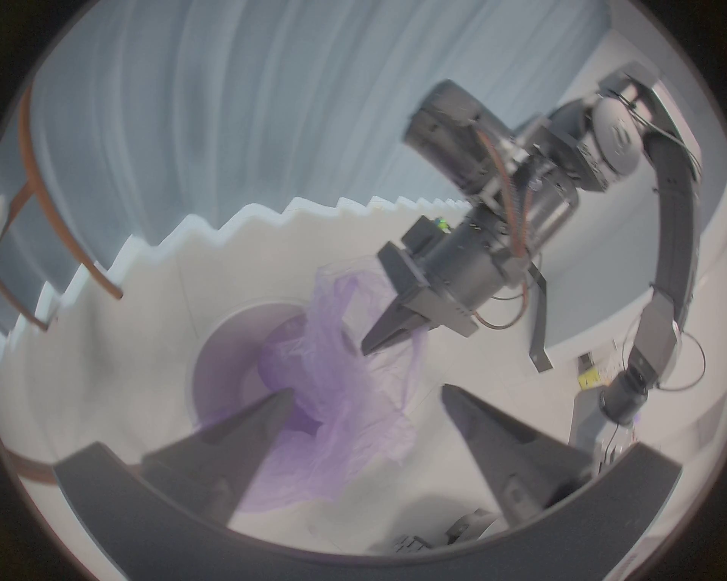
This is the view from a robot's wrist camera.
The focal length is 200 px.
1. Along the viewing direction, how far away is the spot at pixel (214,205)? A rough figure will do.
43 cm
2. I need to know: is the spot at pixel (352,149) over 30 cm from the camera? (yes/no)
Yes
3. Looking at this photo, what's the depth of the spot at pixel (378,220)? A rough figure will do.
89 cm
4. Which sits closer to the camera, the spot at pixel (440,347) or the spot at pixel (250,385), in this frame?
The spot at pixel (250,385)
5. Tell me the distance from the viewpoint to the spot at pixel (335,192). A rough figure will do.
70 cm
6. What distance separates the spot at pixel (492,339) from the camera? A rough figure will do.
79 cm
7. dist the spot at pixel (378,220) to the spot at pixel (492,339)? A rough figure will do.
77 cm
